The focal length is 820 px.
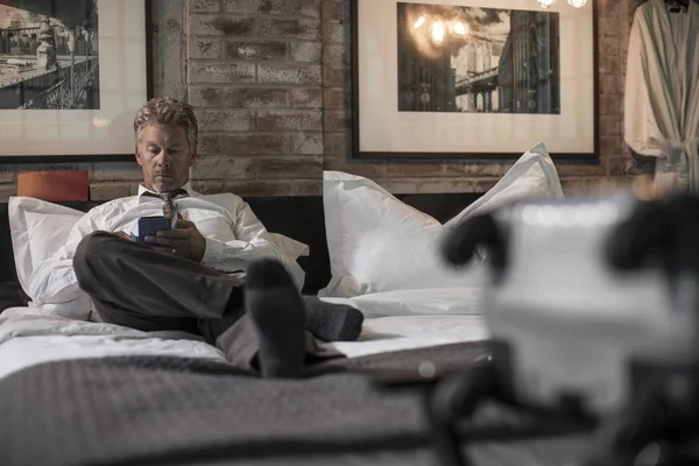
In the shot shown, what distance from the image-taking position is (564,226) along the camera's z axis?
2.19 ft

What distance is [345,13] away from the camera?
3297 mm

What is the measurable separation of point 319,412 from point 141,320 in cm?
109

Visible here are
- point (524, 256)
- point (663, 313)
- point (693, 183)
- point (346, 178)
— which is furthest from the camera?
point (693, 183)

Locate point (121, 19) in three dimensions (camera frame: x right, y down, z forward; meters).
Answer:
(-0.83, -0.78, 3.01)

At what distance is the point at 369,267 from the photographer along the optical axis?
2654mm

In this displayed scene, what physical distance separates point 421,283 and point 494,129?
1173 mm

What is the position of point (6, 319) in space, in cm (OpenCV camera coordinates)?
(-92, 23, 222)

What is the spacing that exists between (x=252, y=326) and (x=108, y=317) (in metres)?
0.62

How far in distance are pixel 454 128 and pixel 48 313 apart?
1.85 metres

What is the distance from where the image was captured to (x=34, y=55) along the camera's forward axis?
9.58ft

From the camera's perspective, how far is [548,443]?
955 mm

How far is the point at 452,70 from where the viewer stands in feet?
11.3

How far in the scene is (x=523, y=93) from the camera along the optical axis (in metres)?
3.56

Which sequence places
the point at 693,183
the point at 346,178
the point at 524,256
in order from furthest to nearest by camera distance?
the point at 693,183, the point at 346,178, the point at 524,256

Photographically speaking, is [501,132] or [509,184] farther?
[501,132]

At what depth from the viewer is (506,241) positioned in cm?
73

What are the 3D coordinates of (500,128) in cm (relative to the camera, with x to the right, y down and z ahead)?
(64, -44, 352)

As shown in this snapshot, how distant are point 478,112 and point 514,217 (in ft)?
9.30

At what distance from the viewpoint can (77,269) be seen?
1987 millimetres

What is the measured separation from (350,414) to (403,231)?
163 centimetres

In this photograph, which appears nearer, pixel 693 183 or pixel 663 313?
pixel 663 313

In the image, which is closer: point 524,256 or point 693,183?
point 524,256
